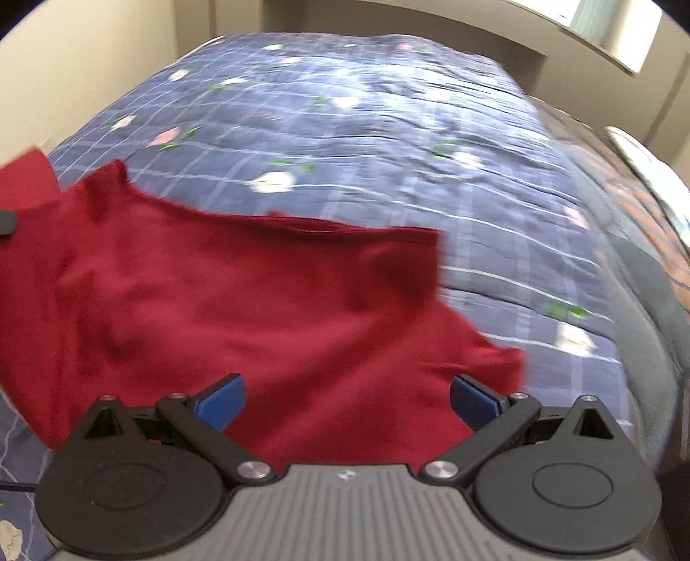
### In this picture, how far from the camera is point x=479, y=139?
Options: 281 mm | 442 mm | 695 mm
442 mm

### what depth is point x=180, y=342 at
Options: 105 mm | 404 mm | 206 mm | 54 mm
206 mm

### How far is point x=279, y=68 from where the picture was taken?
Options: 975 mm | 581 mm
581 mm

